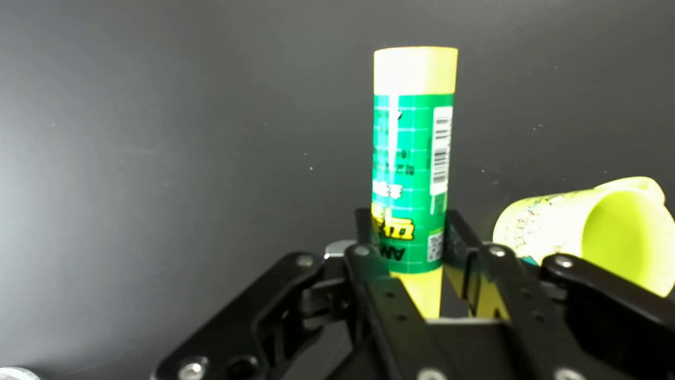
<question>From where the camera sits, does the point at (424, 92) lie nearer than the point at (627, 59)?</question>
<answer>yes</answer>
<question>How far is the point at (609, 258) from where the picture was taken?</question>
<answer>0.303 m</answer>
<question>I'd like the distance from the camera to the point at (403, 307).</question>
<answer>0.092 m</answer>
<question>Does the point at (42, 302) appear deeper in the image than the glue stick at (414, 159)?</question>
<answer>yes</answer>
